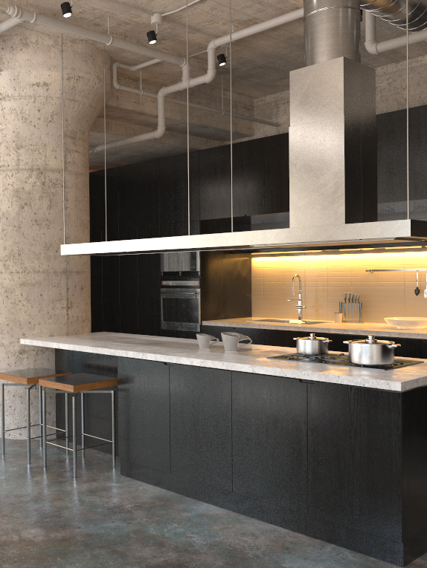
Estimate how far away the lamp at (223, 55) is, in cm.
640.0
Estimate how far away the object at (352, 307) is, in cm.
746.6
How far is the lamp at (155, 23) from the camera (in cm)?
577.4
